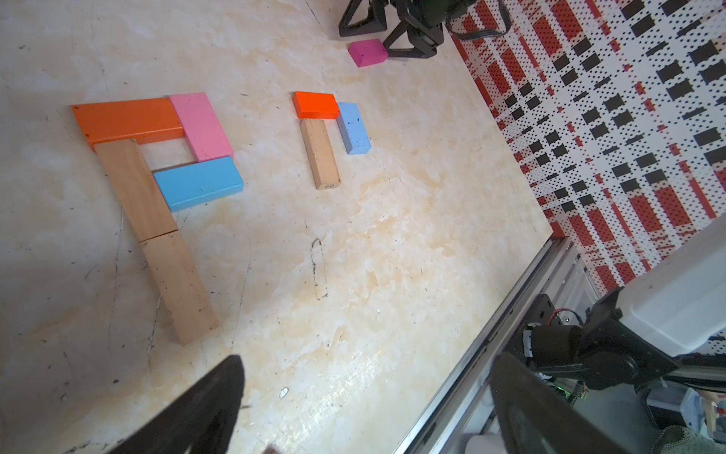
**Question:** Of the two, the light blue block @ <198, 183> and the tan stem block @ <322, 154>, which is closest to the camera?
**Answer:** The closer one is the light blue block.

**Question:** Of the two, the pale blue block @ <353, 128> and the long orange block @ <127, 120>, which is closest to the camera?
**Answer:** The closer one is the long orange block.

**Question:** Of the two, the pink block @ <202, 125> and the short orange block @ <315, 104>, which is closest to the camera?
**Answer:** The closer one is the pink block.

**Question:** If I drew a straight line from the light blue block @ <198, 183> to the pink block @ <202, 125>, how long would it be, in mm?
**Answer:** Estimated: 52 millimeters.

